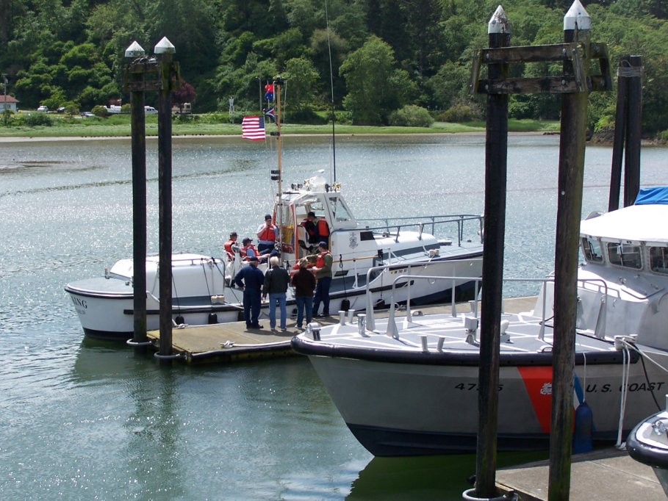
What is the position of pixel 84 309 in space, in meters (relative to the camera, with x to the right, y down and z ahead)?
(-4.54, 1.08, 17.74)

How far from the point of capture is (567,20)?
9411 mm

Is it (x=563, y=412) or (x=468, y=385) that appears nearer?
(x=563, y=412)

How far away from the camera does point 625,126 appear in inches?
709

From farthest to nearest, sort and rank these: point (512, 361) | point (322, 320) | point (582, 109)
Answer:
point (322, 320) > point (512, 361) > point (582, 109)

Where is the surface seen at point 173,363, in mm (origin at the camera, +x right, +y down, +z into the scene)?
(-2617, 1855, 15946)

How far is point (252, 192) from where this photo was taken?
43636 mm

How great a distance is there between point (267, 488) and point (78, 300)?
307 inches

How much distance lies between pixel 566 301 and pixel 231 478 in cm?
468

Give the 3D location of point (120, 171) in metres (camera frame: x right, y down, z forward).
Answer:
(-11.61, -4.29, 52.97)

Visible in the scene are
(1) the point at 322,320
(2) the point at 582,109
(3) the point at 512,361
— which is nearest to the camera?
(2) the point at 582,109

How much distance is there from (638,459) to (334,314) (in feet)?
31.6

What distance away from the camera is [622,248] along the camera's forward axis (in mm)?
12020

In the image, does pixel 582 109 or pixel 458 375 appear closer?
pixel 582 109

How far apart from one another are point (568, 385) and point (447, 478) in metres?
2.88

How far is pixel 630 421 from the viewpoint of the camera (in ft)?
37.7

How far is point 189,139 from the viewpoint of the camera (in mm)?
77686

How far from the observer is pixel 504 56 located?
373 inches

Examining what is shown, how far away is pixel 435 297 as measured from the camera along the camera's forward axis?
20184mm

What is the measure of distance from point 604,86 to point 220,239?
21.6 m

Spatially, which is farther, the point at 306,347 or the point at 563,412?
the point at 306,347

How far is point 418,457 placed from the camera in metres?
11.9

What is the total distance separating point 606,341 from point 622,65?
7.79 meters
